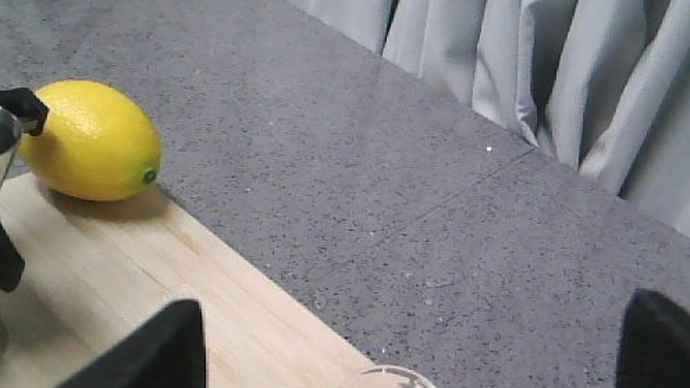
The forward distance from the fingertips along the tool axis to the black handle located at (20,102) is twenty-one centimetres.
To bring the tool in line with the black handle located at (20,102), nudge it left.
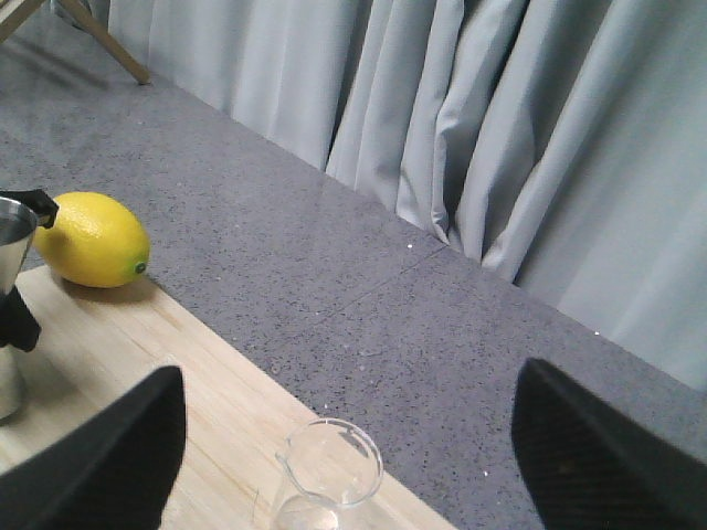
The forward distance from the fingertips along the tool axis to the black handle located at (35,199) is twenty-two centimetres.
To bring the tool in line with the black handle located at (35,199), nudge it left.
